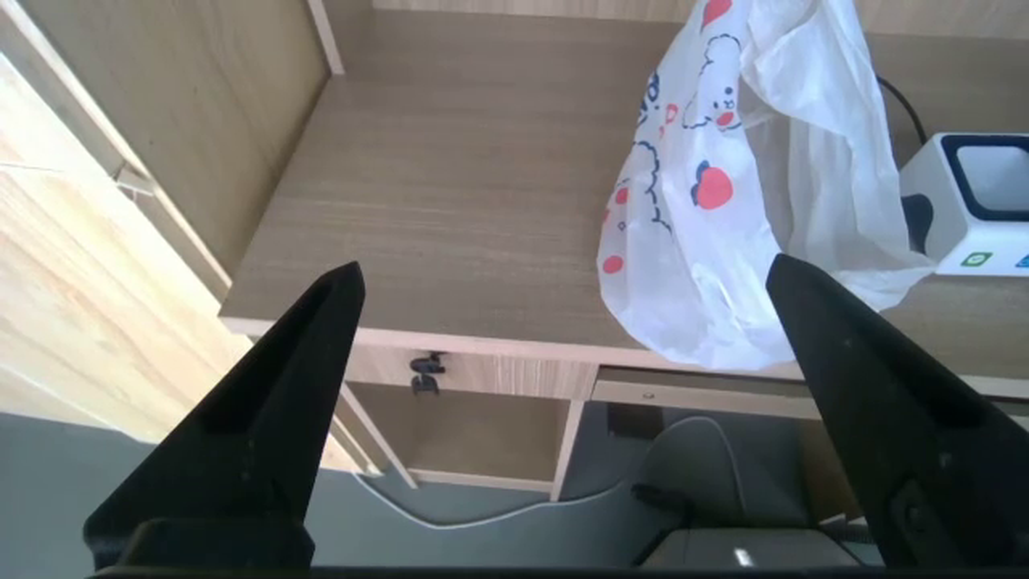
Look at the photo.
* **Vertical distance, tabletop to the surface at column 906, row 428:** 29.8 cm
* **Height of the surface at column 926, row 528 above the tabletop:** 29.4 cm
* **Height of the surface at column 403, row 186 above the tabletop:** 0.0 cm
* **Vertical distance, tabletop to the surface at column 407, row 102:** 0.0 cm
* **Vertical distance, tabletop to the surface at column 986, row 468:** 30.6 cm
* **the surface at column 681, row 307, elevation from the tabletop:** 6.5 cm
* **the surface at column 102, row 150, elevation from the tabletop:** 12.7 cm
